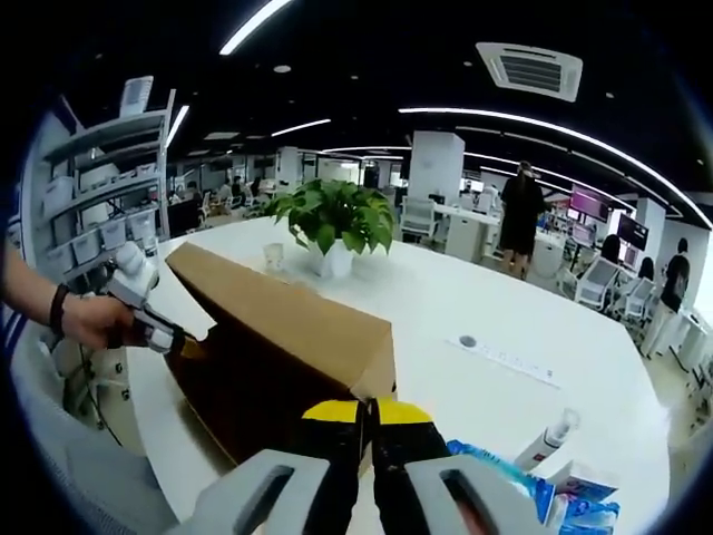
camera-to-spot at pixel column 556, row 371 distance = 0.38 m
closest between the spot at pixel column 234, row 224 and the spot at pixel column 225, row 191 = The spot at pixel column 234, row 224
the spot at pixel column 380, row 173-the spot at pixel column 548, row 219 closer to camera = The spot at pixel column 548, row 219
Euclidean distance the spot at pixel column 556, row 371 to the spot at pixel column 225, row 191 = 6.14 m
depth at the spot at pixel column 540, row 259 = 2.35 m
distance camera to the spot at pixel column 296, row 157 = 5.35 m
